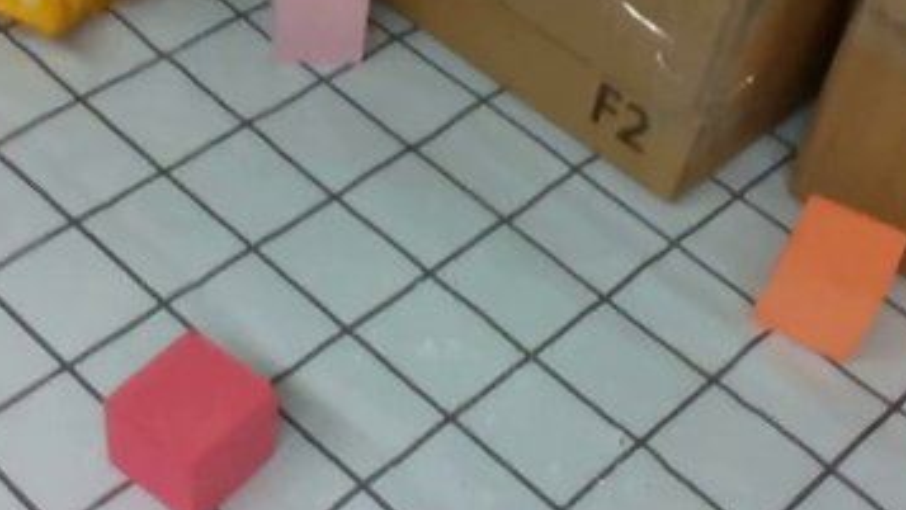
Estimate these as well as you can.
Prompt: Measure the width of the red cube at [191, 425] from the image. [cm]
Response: about 4.9 centimetres

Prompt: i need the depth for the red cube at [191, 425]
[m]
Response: about 0.442 metres

